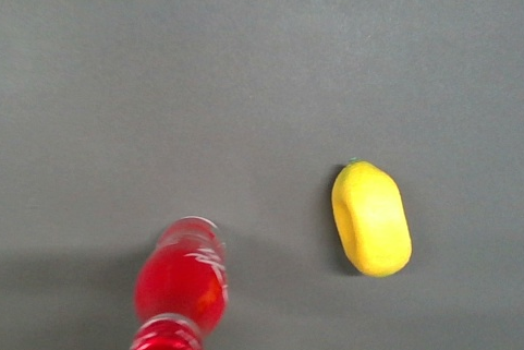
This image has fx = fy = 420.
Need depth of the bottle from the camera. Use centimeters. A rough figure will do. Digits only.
20

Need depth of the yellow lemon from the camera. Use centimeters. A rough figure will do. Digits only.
28

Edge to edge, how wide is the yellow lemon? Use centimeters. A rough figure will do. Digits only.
5

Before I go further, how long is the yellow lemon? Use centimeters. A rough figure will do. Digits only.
8

